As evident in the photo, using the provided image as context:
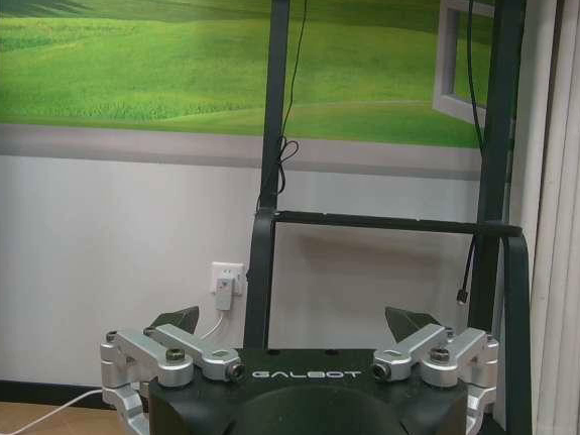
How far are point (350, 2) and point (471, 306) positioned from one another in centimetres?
82.2

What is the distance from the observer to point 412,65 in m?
1.043

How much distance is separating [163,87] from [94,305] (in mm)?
619

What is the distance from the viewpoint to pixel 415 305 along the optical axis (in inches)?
42.18

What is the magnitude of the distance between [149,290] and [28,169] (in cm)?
46.1

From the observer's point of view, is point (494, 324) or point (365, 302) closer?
point (494, 324)

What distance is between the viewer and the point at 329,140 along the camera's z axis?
104.7cm

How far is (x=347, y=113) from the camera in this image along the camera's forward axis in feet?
3.429

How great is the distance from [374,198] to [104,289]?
77.1cm

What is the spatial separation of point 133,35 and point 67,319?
0.786 meters

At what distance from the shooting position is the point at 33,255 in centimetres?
104.1

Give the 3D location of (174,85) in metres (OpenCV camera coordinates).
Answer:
(-0.306, -0.348, 1.030)

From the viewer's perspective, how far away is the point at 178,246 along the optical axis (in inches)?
41.30

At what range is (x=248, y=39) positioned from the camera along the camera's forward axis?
103.0cm

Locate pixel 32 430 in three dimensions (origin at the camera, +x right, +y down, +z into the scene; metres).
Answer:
(-0.640, 0.531, 0.939)

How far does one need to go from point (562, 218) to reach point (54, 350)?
1334mm

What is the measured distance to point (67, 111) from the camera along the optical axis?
40.36 inches

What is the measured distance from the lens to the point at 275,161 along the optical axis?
91.9 centimetres

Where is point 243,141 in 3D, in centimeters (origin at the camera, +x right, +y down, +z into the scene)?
(-12.3, -19.9, 104.1)
